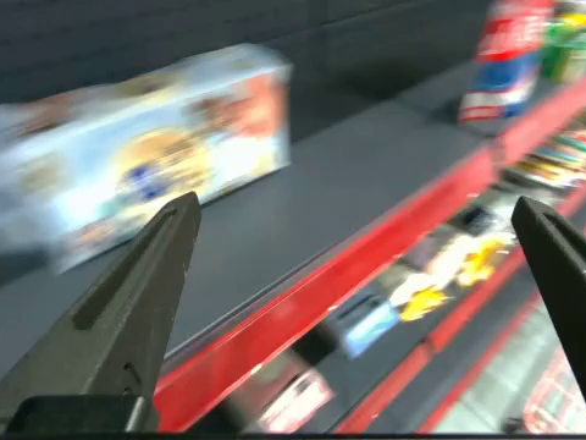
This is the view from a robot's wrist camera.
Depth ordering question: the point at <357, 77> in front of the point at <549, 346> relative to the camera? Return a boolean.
True
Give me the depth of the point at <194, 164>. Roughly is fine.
33 cm.
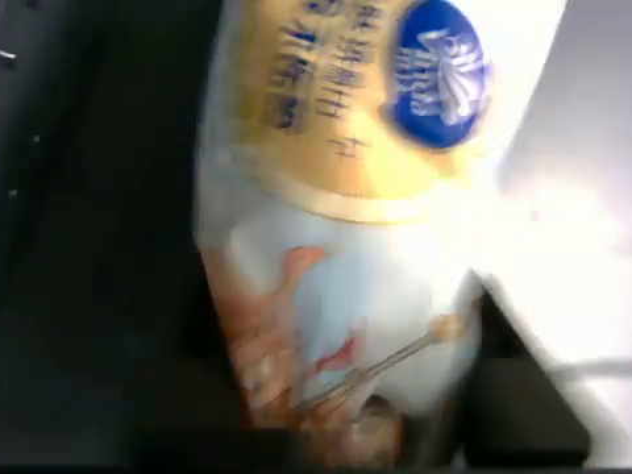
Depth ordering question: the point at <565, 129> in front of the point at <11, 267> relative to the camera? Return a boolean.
True
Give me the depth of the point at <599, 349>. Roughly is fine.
16 cm.
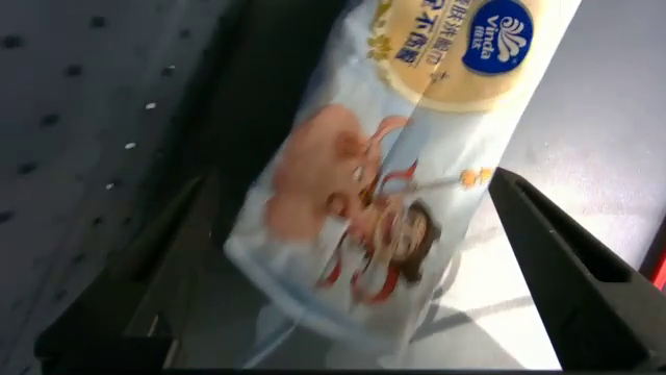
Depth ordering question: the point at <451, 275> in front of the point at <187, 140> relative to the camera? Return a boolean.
True
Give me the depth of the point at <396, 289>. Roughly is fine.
11 cm.
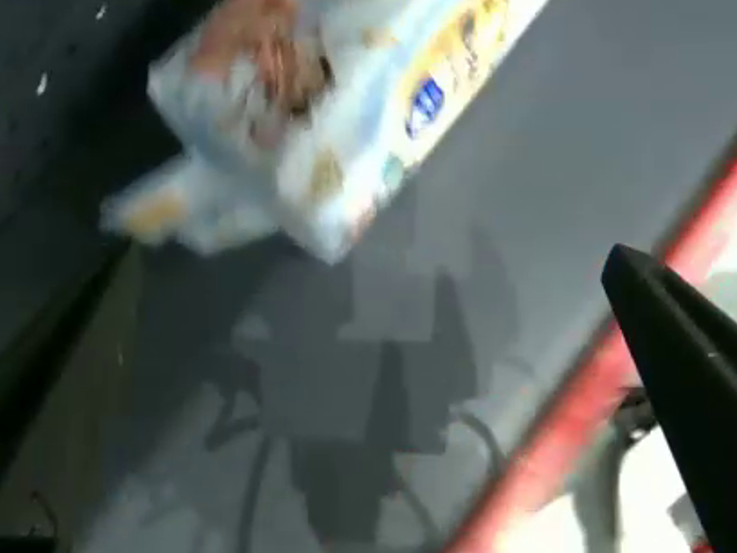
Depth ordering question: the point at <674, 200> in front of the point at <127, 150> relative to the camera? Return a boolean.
True
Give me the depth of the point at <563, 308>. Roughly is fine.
27 cm.
